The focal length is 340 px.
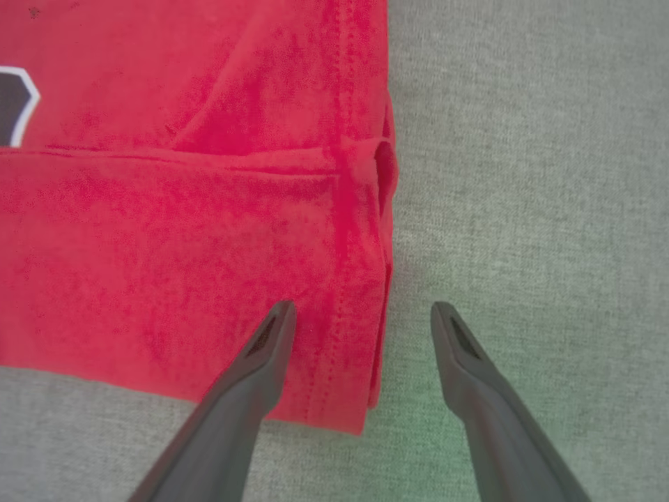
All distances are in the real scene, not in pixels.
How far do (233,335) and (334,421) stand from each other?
0.143 ft

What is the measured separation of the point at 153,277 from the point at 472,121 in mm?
132

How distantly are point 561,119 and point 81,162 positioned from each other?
18.2cm

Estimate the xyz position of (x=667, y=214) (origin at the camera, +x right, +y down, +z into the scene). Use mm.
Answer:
(134, -15, 127)

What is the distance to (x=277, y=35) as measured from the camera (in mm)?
119

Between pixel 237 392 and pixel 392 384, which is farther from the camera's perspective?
pixel 392 384

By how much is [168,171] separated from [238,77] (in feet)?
0.133

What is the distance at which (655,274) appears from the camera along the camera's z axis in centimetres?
12.4

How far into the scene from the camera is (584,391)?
0.387 ft

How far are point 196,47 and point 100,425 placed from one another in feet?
0.459

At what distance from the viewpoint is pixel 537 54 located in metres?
0.140

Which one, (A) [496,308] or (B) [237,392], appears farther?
(A) [496,308]

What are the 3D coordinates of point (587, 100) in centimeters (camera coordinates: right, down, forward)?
(10.7, -6.3, 13.6)

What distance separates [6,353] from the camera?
122mm

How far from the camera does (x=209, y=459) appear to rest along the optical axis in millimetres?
61

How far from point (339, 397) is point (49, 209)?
4.66 inches

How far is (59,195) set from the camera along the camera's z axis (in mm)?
123

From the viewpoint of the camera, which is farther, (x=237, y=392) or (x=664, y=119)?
(x=664, y=119)

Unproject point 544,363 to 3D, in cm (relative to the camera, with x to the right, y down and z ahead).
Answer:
(7.6, 4.1, 12.0)

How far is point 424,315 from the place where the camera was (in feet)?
0.402

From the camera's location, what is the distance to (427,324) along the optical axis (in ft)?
0.400
